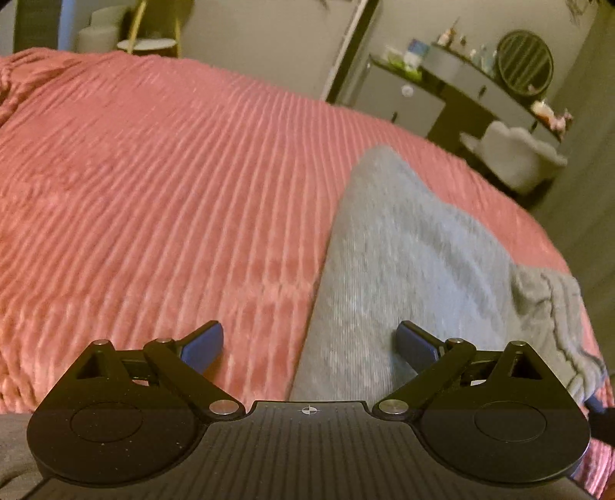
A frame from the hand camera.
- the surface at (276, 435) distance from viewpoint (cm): 5
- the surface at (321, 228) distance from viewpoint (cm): 24
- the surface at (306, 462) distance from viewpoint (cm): 4
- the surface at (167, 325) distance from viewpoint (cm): 15
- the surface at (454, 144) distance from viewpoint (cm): 127
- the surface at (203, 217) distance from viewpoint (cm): 20
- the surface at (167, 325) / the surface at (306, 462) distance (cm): 13
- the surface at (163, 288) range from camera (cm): 16
